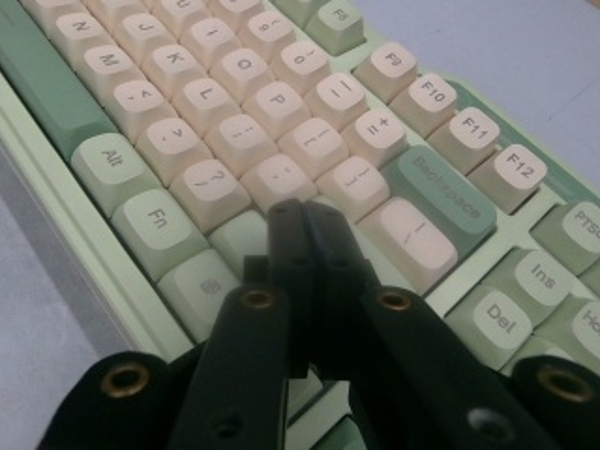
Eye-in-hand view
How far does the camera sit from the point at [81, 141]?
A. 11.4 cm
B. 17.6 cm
A. 11.4 cm
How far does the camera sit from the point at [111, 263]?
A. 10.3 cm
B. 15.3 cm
A. 10.3 cm
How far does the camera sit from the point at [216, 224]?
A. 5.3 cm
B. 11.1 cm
B. 11.1 cm
